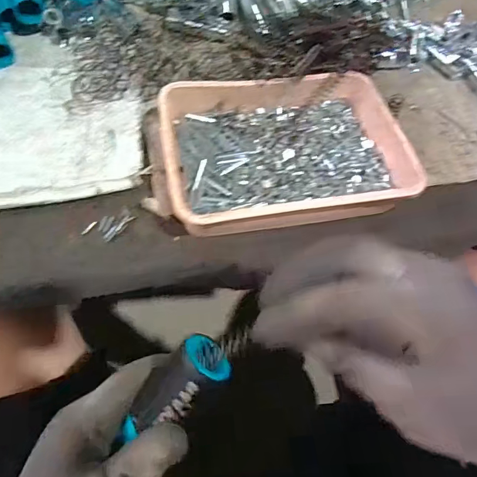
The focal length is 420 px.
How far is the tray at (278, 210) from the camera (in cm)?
35.8
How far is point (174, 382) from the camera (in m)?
0.234
